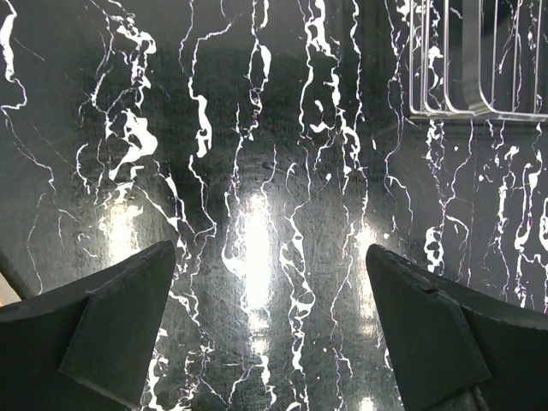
> Need depth of the point at <44, 157> from the camera. (in m)
0.258 metres.
> Give the depth of the point at <262, 144> relative to the camera. (in m)
0.305 metres.
> camera to the point at <124, 294> longer than camera to the point at <134, 45>?
No.
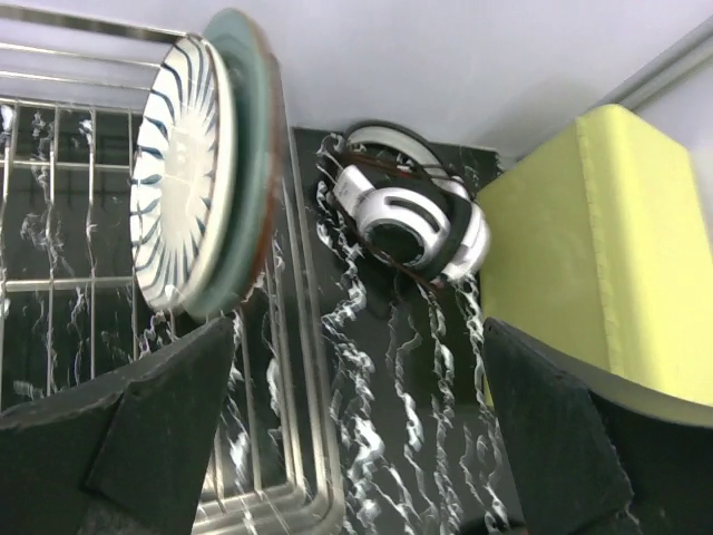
> Need depth of the point at <676, 90> from the camera. (in m)
0.482 metres.
> Give the depth of the point at <598, 95> relative to the camera. (in m)
0.531 metres.
> camera to the point at <460, 365> longer than camera to the point at <175, 349>?
Yes.
